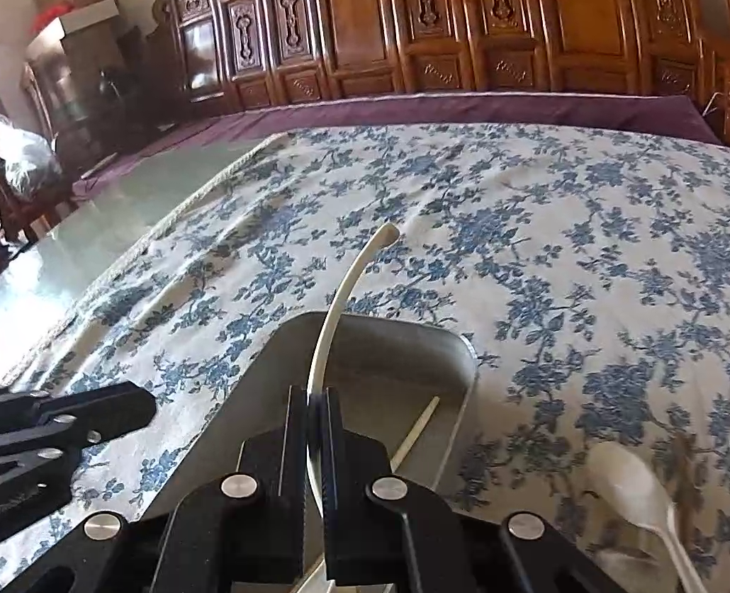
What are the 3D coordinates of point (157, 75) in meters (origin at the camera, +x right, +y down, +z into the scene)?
(-0.923, -1.024, 1.652)

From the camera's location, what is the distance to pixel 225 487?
0.251ft

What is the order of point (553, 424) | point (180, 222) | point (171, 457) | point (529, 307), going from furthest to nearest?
point (180, 222), point (529, 307), point (171, 457), point (553, 424)

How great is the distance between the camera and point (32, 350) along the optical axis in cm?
39.7

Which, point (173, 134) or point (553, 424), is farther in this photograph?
point (173, 134)

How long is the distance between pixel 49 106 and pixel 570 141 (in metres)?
1.968

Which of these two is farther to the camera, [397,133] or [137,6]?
[137,6]

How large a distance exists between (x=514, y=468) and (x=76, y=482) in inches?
11.78

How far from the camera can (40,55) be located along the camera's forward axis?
1347mm

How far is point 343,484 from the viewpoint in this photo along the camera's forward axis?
0.083m

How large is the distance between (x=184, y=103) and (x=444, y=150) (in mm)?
1567

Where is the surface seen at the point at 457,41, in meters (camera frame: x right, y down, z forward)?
(0.287, -0.731, 1.091)

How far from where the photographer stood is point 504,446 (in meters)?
0.230

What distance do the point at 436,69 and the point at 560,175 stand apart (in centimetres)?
89.3

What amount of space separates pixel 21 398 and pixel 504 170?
0.488 metres

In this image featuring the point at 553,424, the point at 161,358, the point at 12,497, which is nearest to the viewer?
the point at 12,497

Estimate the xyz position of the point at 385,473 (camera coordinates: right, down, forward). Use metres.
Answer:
(0.005, 0.038, 0.088)

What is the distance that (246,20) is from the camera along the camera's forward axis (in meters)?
1.347

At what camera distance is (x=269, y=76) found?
141.8cm

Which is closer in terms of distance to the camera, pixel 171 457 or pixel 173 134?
pixel 171 457

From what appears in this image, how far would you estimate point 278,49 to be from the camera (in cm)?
135.1

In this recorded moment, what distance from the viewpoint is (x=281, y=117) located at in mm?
1280

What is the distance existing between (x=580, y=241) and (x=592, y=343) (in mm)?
122
